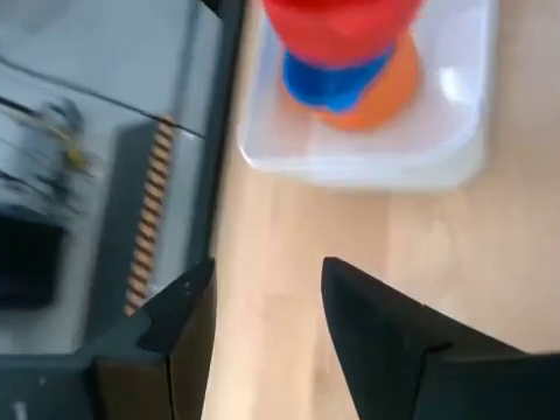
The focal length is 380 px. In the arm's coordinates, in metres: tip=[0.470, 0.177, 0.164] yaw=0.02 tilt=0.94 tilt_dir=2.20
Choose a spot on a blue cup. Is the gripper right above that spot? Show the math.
Blue cup: at (328, 81)
Spot straight below the gripper: (420, 322)
Gap right in the image ≈ -0.013 m
Gap up in the image ≈ 0.144 m
Image right, in the arm's axes = (cos(yaw), sin(yaw)) = (cos(0.02), sin(0.02)) = (1.000, 0.020)
Image up, in the arm's axes = (-sin(yaw), cos(yaw)) = (-0.020, 1.000)
Move = gap right × image right + gap up × image up = -0.013 × (1.000, 0.020) + 0.144 × (-0.020, 1.000) = (-0.016, 0.144) m
New position = tip + move = (0.470, 0.177) + (-0.016, 0.144) = (0.454, 0.321) m
Distance to move = √((-0.016)² + 0.144²) = 0.145 m
Lined up (within 0.02 m)? 0.145 ≥ 0.02, so no
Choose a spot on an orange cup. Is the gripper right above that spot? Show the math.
Orange cup: at (391, 95)
Spot straight below the gripper: (420, 322)
Gap right in the image ≈ 0.016 m (measured in the arm's xy plane; from this camera angle, the point appears left of the landing spot)
Gap up in the image ≈ 0.139 m
Image right, in the arm's axes = (cos(yaw), sin(yaw)) = (cos(0.02), sin(0.02)) = (1.000, 0.020)
Image up, in the arm's axes = (-sin(yaw), cos(yaw)) = (-0.020, 1.000)
Move = gap right × image right + gap up × image up = 0.016 × (1.000, 0.020) + 0.139 × (-0.020, 1.000) = (0.013, 0.139) m
New position = tip + move = (0.470, 0.177) + (0.013, 0.139) = (0.483, 0.316) m
Distance to move = √(0.013² + 0.139²) = 0.140 m
Lined up (within 0.02 m)? 0.140 ≥ 0.02, so no
